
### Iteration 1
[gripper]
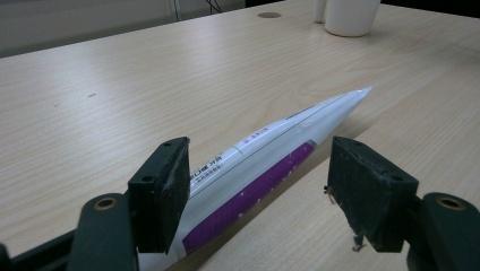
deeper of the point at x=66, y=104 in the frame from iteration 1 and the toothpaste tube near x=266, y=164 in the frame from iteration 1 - the point at x=66, y=104 in the frame from iteration 1
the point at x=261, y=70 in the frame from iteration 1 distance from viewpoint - 0.292m

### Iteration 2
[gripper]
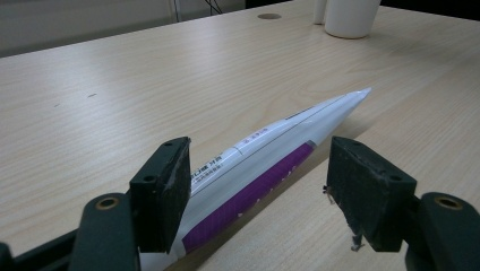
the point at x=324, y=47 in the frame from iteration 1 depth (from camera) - 0.347m
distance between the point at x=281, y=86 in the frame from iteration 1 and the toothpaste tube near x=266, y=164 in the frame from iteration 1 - 0.140m

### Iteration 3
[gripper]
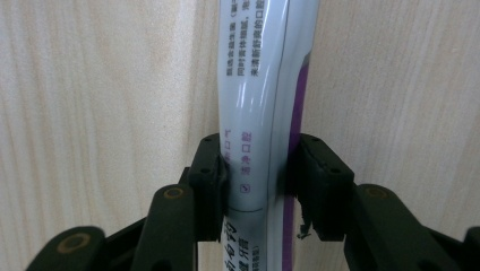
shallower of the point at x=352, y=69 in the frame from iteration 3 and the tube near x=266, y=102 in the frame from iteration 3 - the tube near x=266, y=102 in the frame from iteration 3
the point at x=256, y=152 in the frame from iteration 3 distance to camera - 0.063m
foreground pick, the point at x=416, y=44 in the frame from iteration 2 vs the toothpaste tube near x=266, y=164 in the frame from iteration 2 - the toothpaste tube near x=266, y=164 in the frame from iteration 2
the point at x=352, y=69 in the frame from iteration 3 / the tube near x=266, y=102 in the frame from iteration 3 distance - 0.060m
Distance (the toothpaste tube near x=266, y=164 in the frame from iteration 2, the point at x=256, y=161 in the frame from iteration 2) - 0.007m
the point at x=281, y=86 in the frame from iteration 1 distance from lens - 0.262m
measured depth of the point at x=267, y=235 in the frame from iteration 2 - 0.134m
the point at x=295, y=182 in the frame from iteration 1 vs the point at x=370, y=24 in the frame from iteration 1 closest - the point at x=295, y=182 in the frame from iteration 1
